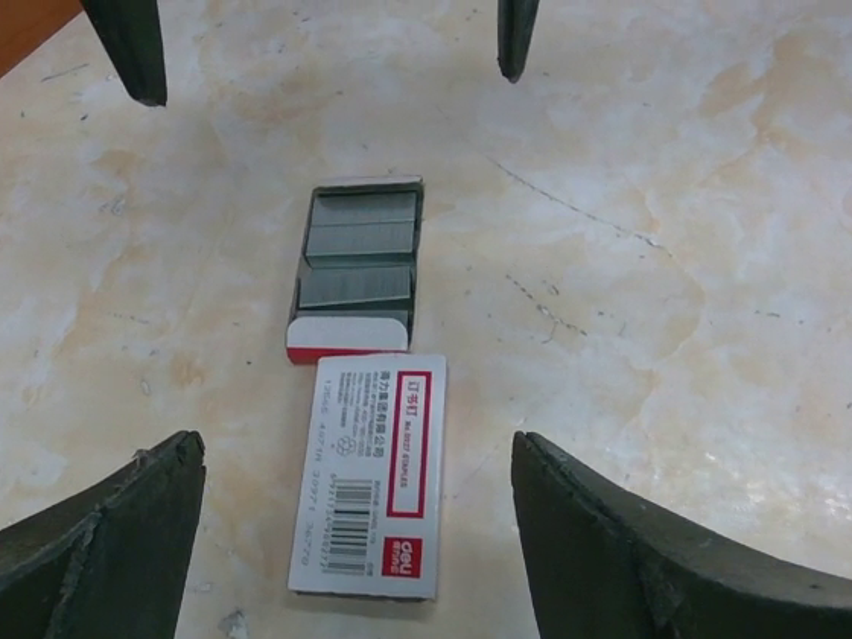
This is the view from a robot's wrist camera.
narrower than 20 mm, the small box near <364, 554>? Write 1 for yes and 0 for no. 0
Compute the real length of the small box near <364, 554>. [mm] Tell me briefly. About 67 mm, I think.
